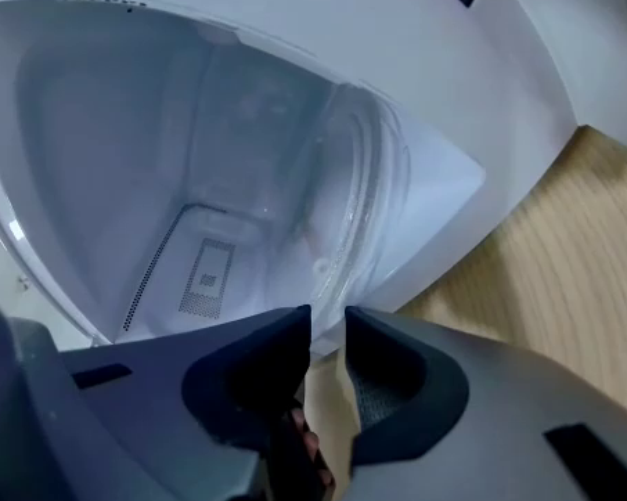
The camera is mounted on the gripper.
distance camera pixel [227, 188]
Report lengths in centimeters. Around 34.5cm.
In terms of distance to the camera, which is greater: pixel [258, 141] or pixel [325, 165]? Pixel [258, 141].
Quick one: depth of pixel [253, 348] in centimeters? Around 7.1cm.
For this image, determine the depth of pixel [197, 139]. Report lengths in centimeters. Around 26.3cm.
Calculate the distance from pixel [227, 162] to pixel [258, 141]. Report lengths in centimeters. Around 6.3cm.
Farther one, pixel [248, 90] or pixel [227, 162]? Pixel [227, 162].
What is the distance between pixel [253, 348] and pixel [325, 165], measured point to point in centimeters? Around 16.4cm.
